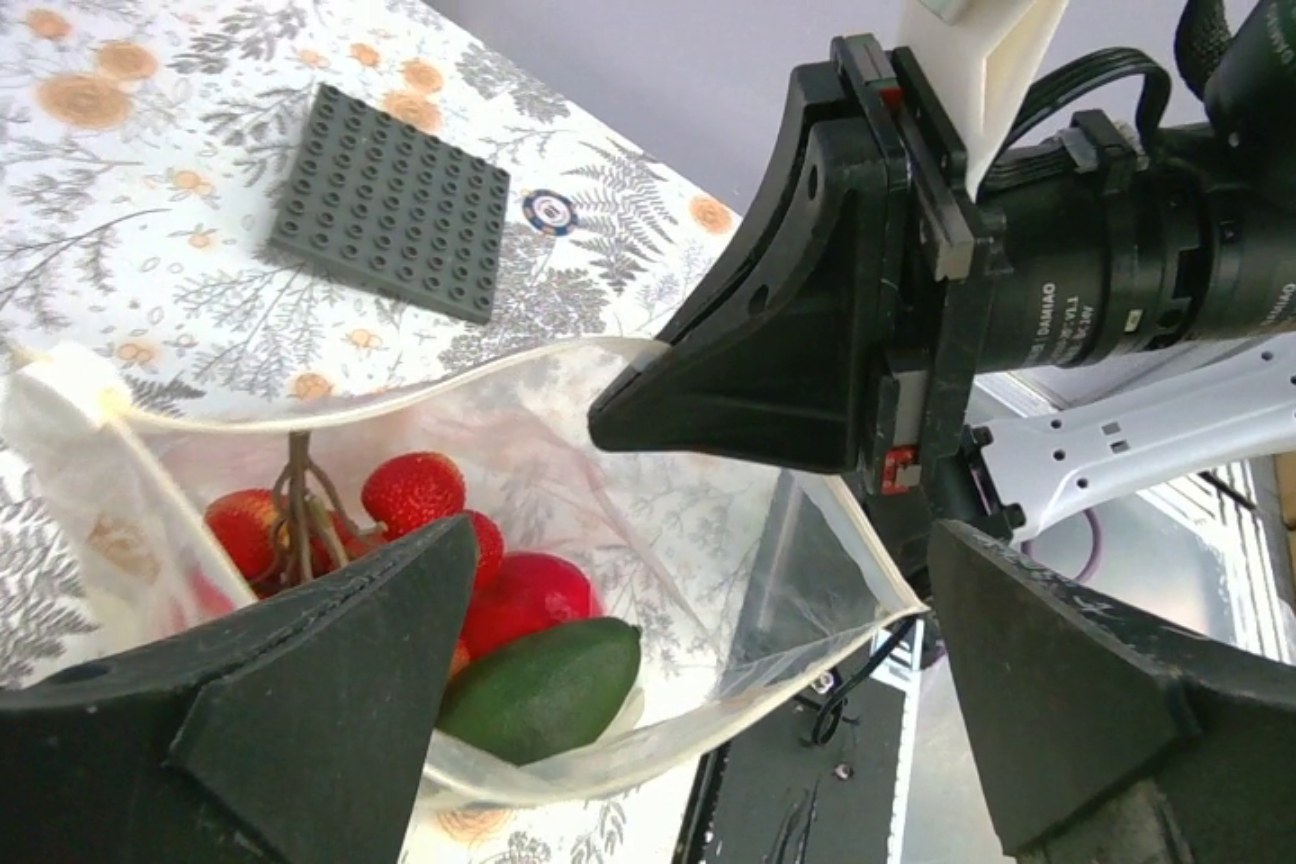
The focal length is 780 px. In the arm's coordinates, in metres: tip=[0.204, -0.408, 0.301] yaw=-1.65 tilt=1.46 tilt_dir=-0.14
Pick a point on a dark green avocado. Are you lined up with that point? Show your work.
Dark green avocado: at (540, 688)
Where the gripper would land, going straight down: (476, 718)
Error right in the image ≈ 0.021 m
Error up in the image ≈ 0.013 m
Image right, in the arm's axes = (cos(yaw), sin(yaw)) = (cos(-1.65), sin(-1.65)) = (-0.079, -0.997)
Image up, in the arm's axes = (-sin(yaw), cos(yaw)) = (0.997, -0.079)
Move = error right × image right + error up × image up = 0.021 × (-0.079, -0.997) + 0.013 × (0.997, -0.079) = (0.011, -0.022) m
Goal = tip + move = (0.204, -0.408) + (0.011, -0.022) = (0.215, -0.430) m
Distance to move = √(0.011² + (-0.022)²) = 0.025 m
Lined up (within 0.02 m)? 0.025 ≥ 0.02, so no
